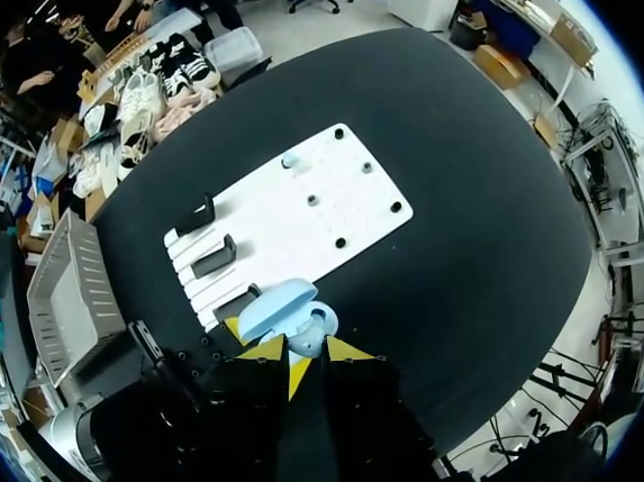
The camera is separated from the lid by 11 centimeters.
